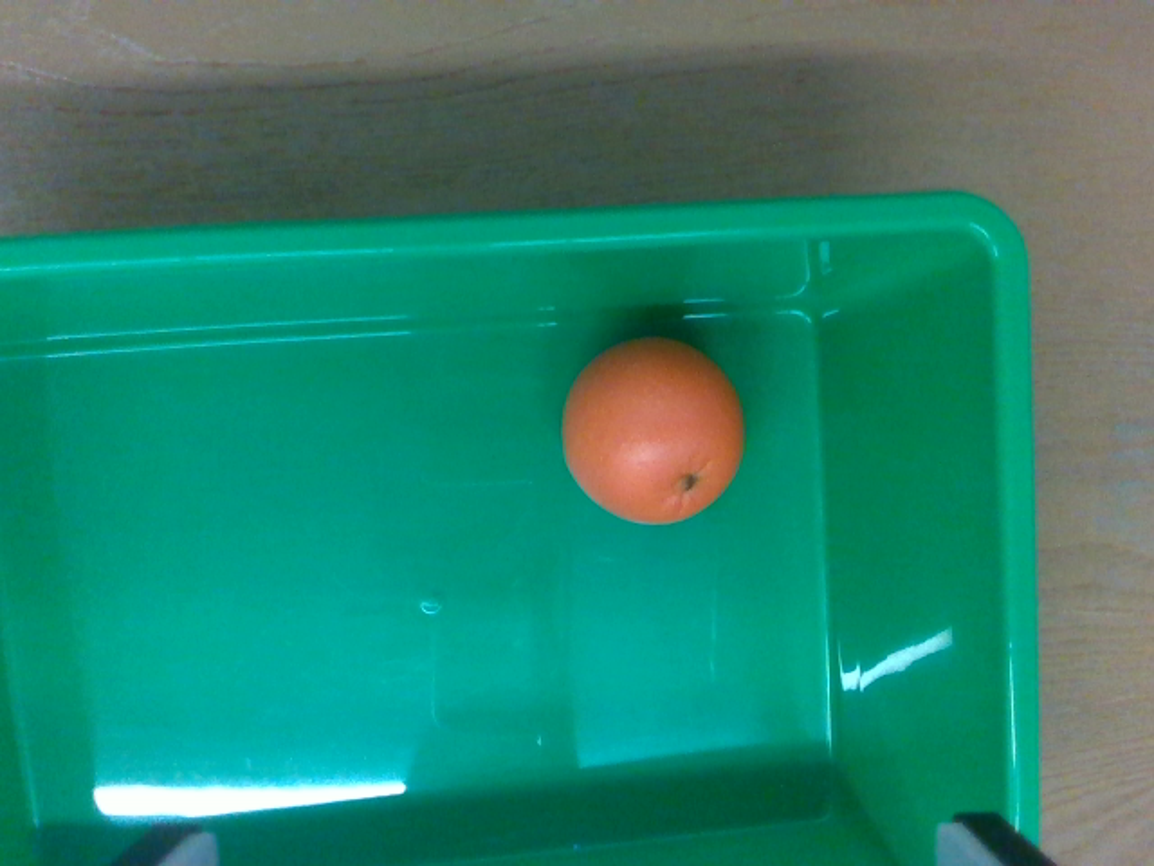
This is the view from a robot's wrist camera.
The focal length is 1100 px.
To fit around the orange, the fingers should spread 0.07 metres.
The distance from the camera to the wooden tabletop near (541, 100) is 0.45 metres.
